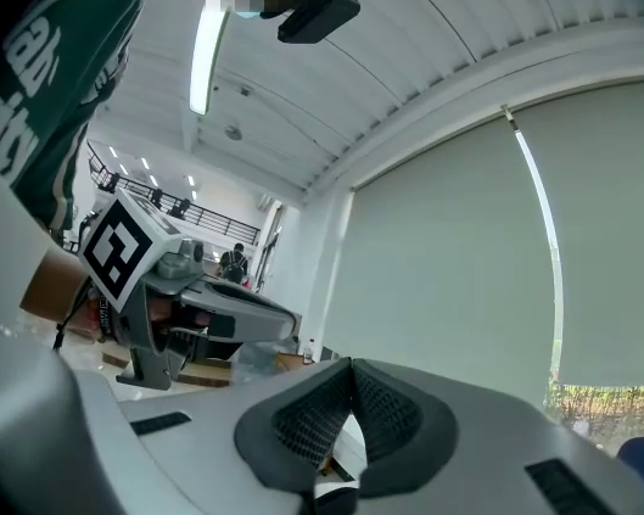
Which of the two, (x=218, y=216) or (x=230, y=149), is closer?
(x=230, y=149)

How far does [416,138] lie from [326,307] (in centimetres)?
203.5

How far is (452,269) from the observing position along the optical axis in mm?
973

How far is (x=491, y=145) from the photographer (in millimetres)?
911

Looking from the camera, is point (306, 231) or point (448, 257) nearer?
point (448, 257)

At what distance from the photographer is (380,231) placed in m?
1.71

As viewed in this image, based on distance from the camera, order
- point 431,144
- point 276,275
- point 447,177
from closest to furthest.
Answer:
point 447,177 < point 431,144 < point 276,275

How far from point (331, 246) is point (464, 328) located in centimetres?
170.9

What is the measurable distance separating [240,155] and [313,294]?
8.459ft

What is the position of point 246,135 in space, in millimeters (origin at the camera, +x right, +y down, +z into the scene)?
(-1134, -1753, 2382)

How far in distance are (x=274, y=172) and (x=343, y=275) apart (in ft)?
7.61

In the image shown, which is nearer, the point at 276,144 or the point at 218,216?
the point at 276,144

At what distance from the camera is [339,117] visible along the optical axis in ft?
6.14

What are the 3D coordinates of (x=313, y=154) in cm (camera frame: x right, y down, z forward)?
(-15.6, -151.5, 253.9)

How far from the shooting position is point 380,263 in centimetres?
156.9

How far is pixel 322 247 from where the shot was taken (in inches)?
87.63

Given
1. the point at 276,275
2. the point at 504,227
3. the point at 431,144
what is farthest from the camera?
the point at 276,275

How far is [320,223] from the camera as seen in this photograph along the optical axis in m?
2.52

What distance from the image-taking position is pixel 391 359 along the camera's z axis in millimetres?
1114

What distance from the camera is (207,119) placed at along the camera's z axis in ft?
6.93

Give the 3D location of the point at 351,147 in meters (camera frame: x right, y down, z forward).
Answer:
(0.350, -1.459, 2.234)

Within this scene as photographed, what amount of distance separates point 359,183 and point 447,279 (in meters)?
1.78

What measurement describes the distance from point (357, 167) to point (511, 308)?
2.21m
